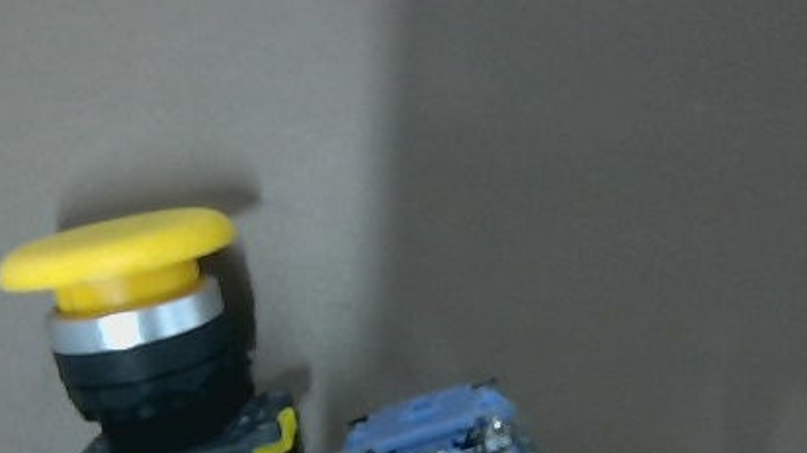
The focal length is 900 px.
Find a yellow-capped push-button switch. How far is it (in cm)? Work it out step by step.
Position in the image: (127, 262)
Endpoints: (5, 290), (232, 239)
Span in the image = √((232 − 5)² + (290 − 239)²) = 233 px
Actual span ≈ 3.9 cm
Distance from the camera = focal length × actual span / span in the image = 900 × 3.9 / 233 = 15.1 cm
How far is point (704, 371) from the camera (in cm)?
18.5
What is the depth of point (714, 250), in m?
0.180
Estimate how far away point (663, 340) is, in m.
0.184
